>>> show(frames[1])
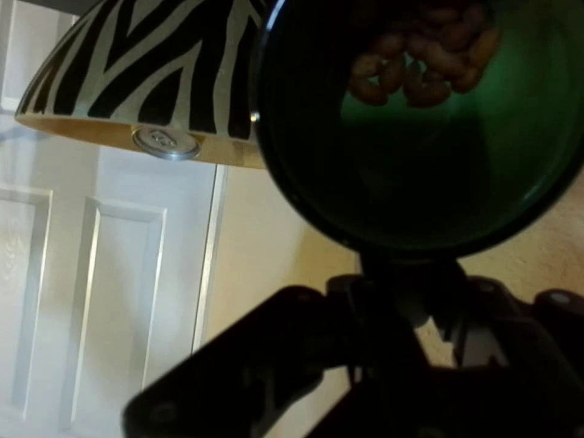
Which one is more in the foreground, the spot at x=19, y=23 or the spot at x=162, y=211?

Should be the spot at x=162, y=211.

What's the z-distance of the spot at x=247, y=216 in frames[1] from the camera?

Roughly 98.3 centimeters.

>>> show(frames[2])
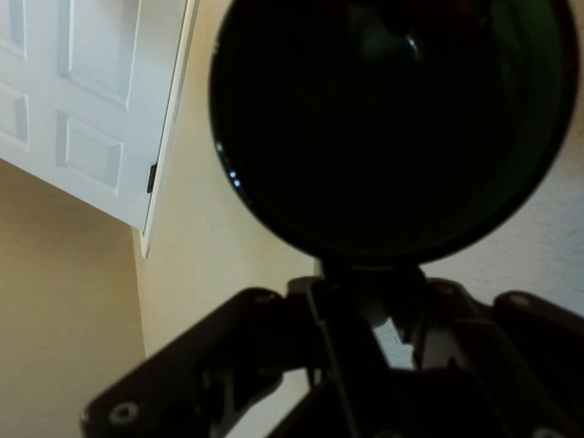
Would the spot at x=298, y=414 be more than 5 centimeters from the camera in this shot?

yep

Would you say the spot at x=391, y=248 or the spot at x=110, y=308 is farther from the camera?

The spot at x=110, y=308 lies farther out.

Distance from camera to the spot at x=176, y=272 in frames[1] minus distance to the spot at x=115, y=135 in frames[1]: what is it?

It's 52.5 centimeters farther away.

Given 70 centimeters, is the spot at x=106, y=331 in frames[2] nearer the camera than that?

nope

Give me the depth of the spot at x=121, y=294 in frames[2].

About 120.7 centimeters from the camera.

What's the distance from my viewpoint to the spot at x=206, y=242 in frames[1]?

About 102.8 centimeters.

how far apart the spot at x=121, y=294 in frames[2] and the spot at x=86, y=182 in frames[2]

About 31.6 centimeters.

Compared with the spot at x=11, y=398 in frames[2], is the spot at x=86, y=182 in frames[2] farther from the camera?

yep

